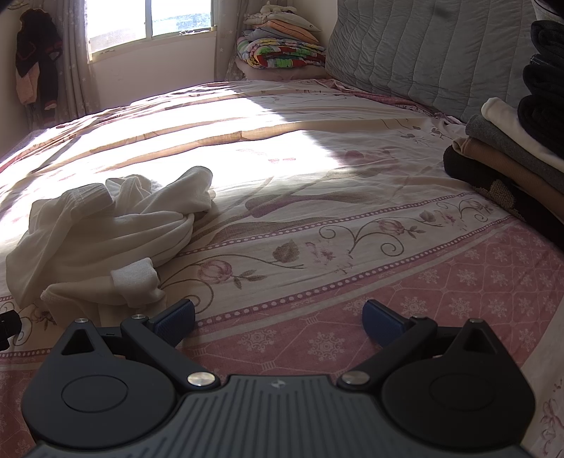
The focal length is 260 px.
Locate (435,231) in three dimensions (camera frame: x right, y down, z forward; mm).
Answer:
(142, -7, 207)

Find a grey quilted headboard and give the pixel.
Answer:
(423, 53)

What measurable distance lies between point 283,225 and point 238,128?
1.105 feet

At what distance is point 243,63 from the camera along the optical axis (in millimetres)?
1663

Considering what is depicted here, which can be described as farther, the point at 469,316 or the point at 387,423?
the point at 469,316

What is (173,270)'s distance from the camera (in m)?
0.173

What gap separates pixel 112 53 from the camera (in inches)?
58.77

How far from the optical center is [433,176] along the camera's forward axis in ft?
0.967

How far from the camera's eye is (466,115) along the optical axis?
598 millimetres

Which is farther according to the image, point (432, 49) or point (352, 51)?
point (352, 51)

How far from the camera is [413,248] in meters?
0.188

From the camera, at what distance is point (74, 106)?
1.521m

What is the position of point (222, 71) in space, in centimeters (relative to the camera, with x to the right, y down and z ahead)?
(-49.2, -147.5, 192.8)

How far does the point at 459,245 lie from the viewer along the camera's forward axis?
191mm

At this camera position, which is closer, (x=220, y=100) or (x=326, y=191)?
(x=326, y=191)

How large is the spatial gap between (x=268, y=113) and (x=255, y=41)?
1263 millimetres

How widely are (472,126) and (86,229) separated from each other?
16.06 inches

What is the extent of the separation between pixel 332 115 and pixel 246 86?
73.2cm
